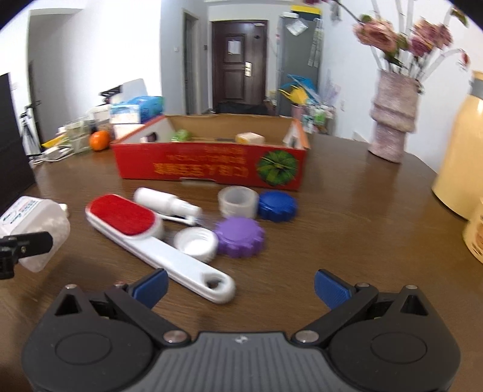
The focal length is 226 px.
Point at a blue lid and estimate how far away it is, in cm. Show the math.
Location: (278, 205)
Edge pixels: (258, 204), (297, 209)
Size in the image = sqrt((297 - 258)^2 + (209 - 204)^2) = 39 px
Physical size ≈ 5.0 cm
Distance from the camera = focal length * physical size / size in the image = 226 * 5.0 / 39 = 29.0 cm
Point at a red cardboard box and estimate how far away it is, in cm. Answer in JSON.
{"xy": [212, 169], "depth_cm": 33.7}
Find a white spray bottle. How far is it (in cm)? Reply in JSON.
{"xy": [164, 200], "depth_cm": 26.9}
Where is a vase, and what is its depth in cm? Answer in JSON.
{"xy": [392, 121], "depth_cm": 42.8}
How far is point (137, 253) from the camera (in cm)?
21.2
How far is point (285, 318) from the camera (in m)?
0.175
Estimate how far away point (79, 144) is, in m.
0.510
